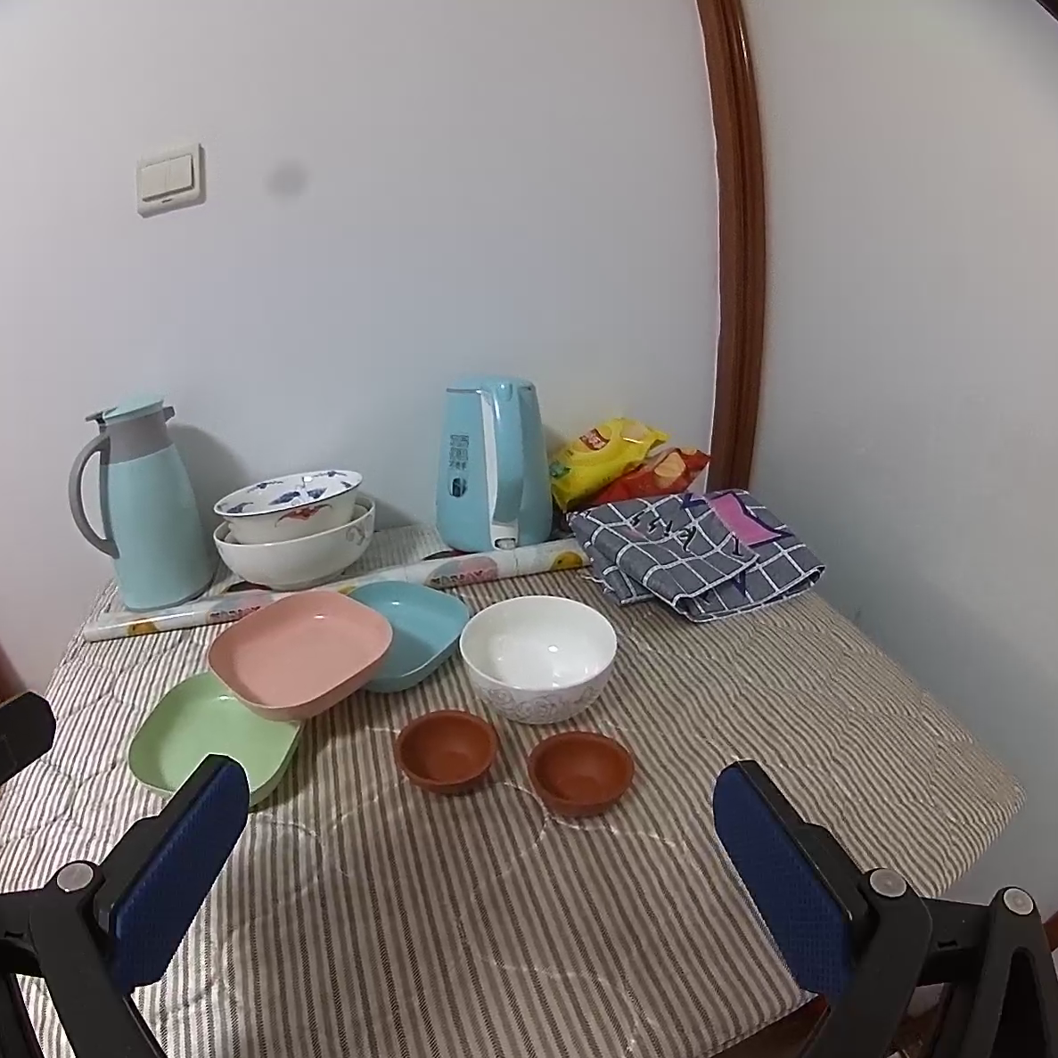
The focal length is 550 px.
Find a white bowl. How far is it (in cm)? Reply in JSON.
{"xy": [537, 658], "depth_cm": 46.8}
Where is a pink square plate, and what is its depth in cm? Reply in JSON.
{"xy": [294, 658], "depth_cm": 45.0}
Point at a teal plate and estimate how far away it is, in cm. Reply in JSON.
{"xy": [428, 621], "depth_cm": 53.6}
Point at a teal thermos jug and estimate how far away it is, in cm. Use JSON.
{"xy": [156, 541], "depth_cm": 54.7}
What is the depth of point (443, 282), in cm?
61.6
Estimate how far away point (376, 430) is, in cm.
69.2
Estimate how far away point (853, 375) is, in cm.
54.2
